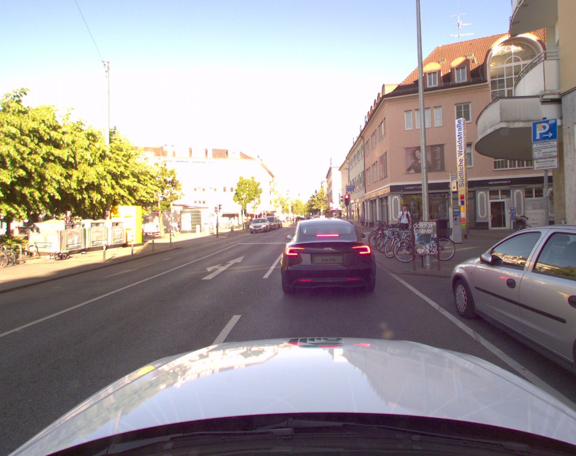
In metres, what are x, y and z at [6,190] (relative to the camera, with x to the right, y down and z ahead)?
(-11.00, -1.49, 13.64)

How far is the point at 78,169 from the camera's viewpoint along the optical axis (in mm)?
16882

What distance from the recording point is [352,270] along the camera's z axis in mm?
5756

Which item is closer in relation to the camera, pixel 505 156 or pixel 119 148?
pixel 505 156

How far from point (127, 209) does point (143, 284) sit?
44.8 feet

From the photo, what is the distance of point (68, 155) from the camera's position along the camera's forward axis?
16167mm

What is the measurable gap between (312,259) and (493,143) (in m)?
8.48

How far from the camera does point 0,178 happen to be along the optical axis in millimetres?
12457

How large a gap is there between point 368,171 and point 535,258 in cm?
3546

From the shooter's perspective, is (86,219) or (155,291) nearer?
(155,291)

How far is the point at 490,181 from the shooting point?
23.4 metres

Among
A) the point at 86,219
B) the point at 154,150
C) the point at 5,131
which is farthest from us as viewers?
the point at 154,150

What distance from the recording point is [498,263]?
12.3ft

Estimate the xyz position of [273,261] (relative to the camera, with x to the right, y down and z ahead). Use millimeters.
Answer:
(-466, 1098, 11235)

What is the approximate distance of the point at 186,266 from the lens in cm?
1119

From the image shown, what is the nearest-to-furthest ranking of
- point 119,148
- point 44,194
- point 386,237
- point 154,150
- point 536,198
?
point 386,237 → point 44,194 → point 119,148 → point 536,198 → point 154,150

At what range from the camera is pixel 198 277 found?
28.4 feet

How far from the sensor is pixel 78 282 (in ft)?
31.9

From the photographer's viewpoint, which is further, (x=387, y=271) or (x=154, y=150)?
(x=154, y=150)

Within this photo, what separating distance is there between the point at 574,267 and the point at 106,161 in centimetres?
2086

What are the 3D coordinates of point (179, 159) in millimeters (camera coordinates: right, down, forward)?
(-25697, -16259, 79660)

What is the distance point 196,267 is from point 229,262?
1.15m

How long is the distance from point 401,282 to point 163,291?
515cm
